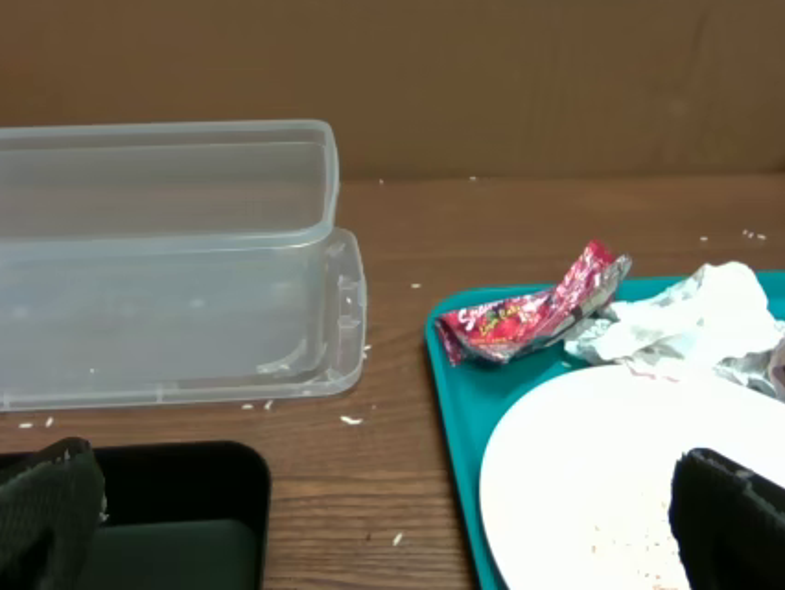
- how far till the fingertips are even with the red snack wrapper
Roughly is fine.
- roughly 24 centimeters
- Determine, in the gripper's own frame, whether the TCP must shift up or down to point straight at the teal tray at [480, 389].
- down
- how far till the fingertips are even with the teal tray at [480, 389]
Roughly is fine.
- roughly 21 centimeters
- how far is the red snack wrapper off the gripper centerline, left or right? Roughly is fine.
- right: 7 centimeters
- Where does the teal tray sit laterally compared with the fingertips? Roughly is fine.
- right: 5 centimeters
